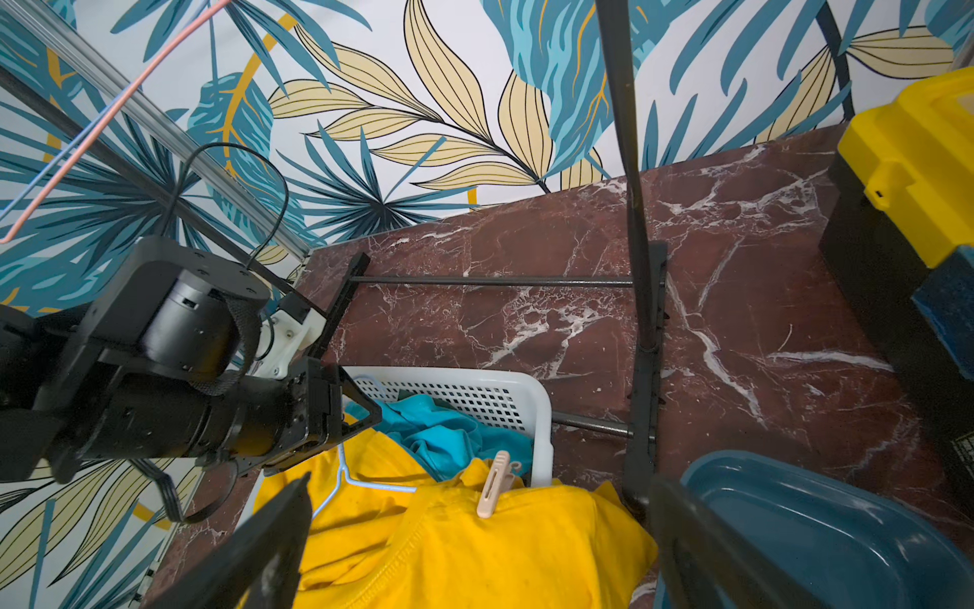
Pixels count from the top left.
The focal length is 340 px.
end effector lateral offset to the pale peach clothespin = Right 14mm.
